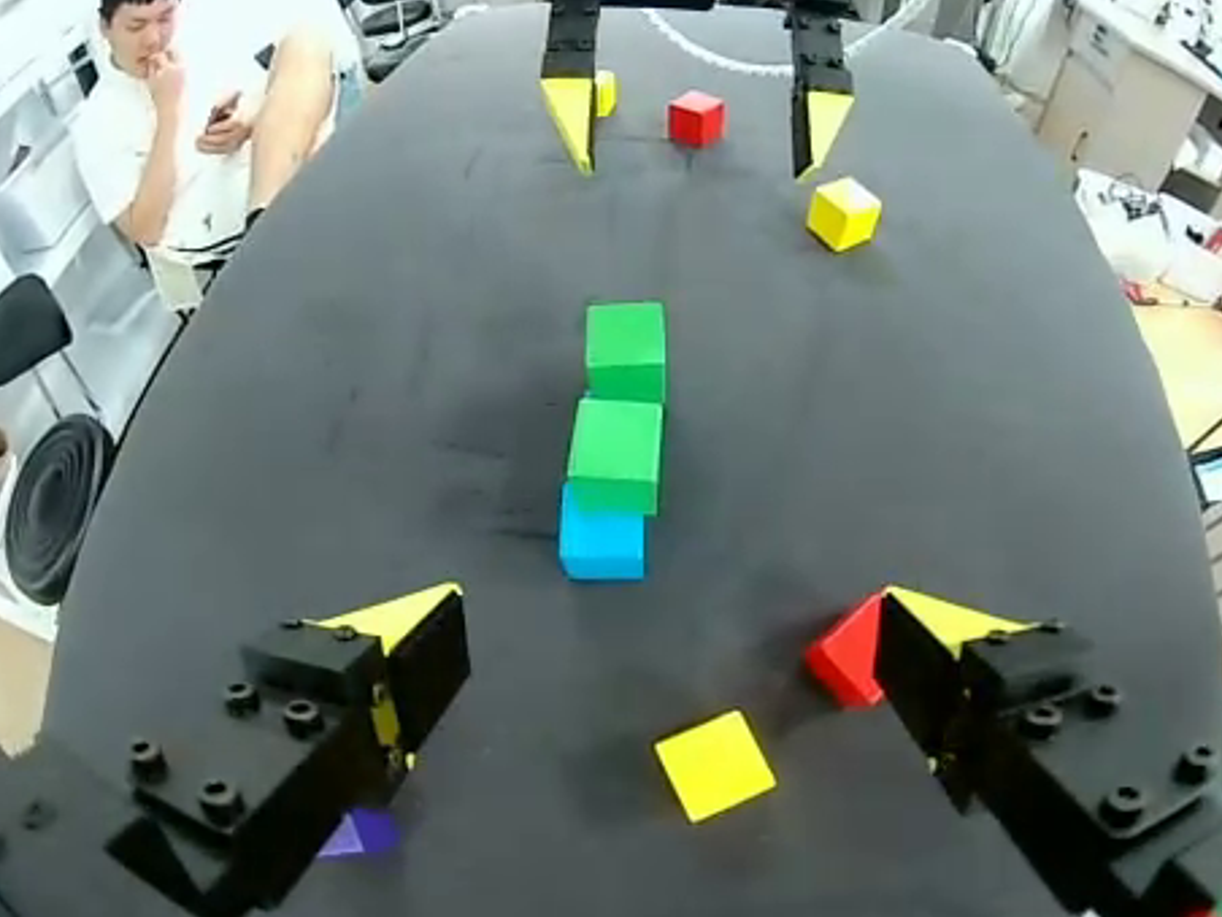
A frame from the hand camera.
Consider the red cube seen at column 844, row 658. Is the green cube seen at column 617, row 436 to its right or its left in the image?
Left
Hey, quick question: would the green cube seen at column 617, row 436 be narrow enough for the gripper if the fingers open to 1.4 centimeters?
No
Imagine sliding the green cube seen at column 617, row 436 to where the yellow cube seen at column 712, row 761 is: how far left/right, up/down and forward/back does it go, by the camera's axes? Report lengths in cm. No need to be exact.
Right by 3 centimeters, down by 11 centimeters, back by 4 centimeters
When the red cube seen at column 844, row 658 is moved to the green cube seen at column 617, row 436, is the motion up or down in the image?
Up
